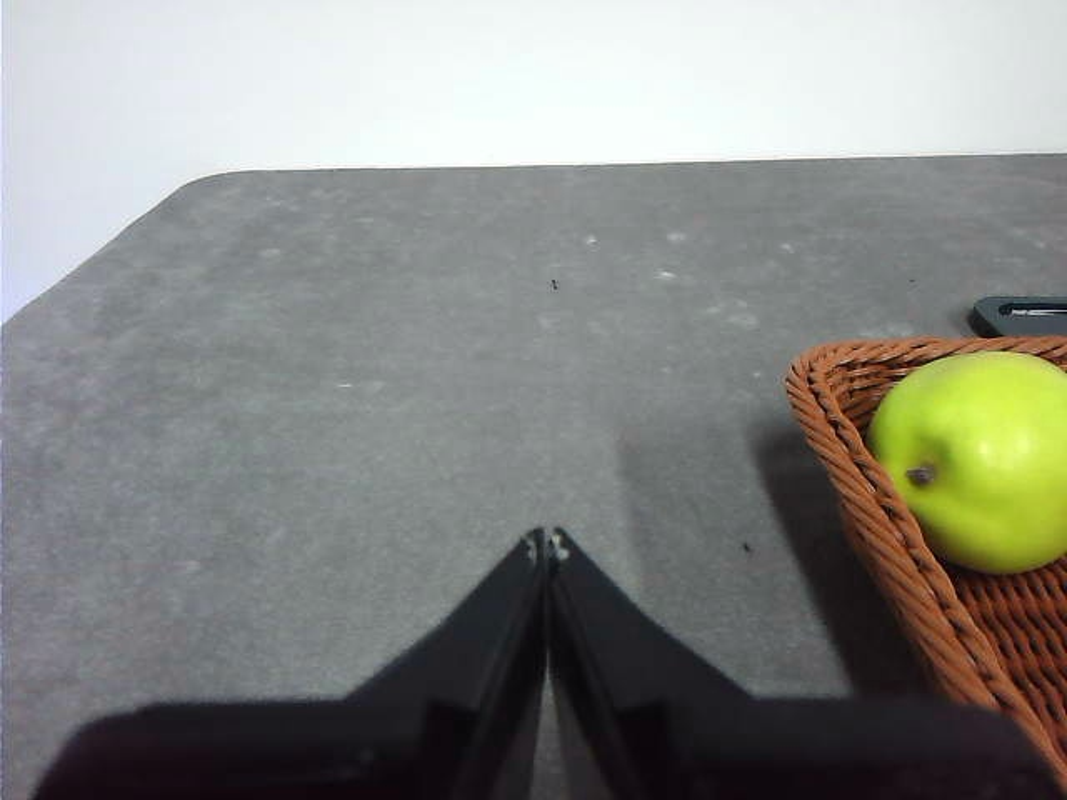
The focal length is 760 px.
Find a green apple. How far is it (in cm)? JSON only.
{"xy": [982, 459], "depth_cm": 22.6}
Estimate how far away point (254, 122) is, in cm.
69.4
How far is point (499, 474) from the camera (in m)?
0.335
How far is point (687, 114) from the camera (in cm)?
70.2
